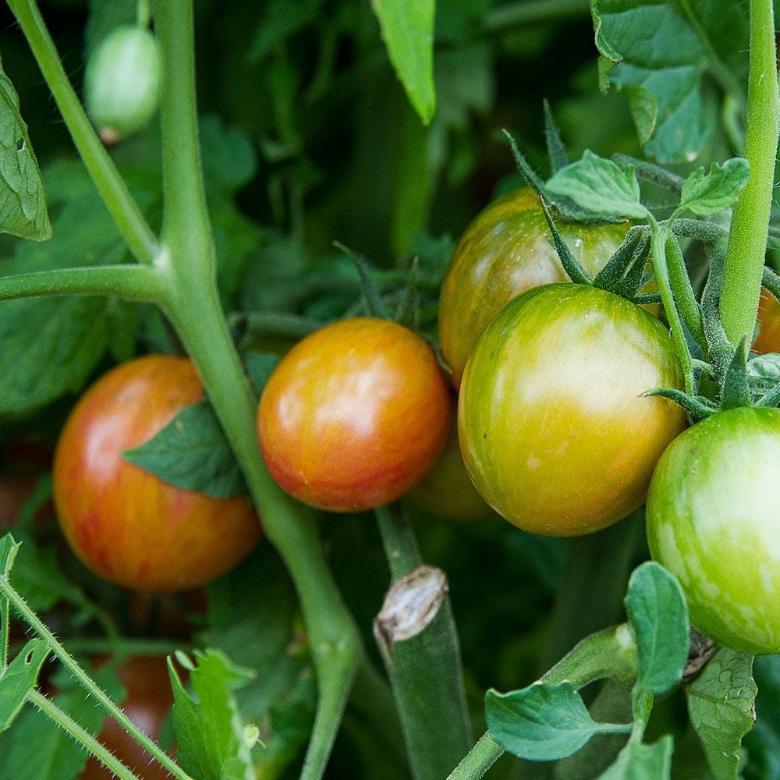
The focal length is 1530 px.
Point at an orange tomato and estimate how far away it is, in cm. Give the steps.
Pixel: (136, 498)
Opposite edges: (104, 376), (179, 589)
Size in pixels = sqrt((179 - 104)^2 + (589 - 376)^2) = 226 px
Real size ≈ 6.7 cm
Distance = focal length * real size / size in pixels = 1530 * 6.7 / 226 = 45.4 cm
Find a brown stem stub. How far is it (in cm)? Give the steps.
Pixel: (409, 606)
Opposite edges: (379, 644), (440, 569)
Size in pixels = sqrt((440 - 379)^2 + (644 - 569)^2) = 97 px
Real size ≈ 2.5 cm
Distance = focal length * real size / size in pixels = 1530 * 2.5 / 97 = 39.4 cm
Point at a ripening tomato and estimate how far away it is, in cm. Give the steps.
Pixel: (568, 408)
Opposite edges: (537, 532), (596, 288)
Size in pixels = sqrt((596 - 537)^2 + (532 - 288)^2) = 251 px
Real size ≈ 5.3 cm
Distance = focal length * real size / size in pixels = 1530 * 5.3 / 251 = 32.3 cm
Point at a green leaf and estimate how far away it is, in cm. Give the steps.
Pixel: (543, 721)
Opposite edges: (485, 715), (630, 729)
Size in pixels = sqrt((630 - 485)^2 + (729 - 715)^2) = 146 px
Real size ≈ 2.9 cm
Distance = focal length * real size / size in pixels = 1530 * 2.9 / 146 = 30.4 cm
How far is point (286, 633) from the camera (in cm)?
48.6
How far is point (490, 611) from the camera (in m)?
0.62
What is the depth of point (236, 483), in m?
0.44
